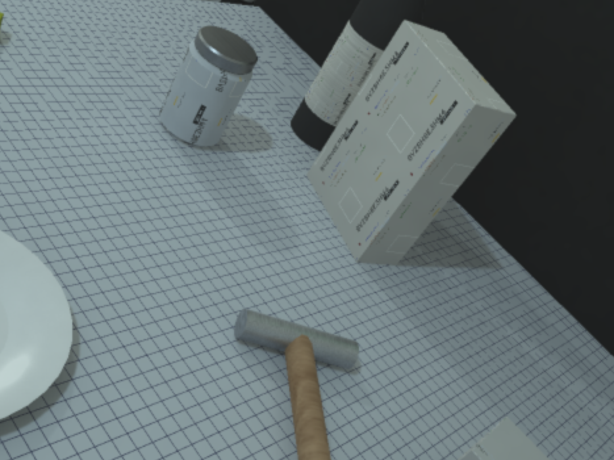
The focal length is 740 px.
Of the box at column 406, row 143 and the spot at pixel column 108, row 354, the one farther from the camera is the box at column 406, row 143.
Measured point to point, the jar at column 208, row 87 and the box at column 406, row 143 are 8 inches apart.
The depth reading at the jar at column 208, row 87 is 30 inches.
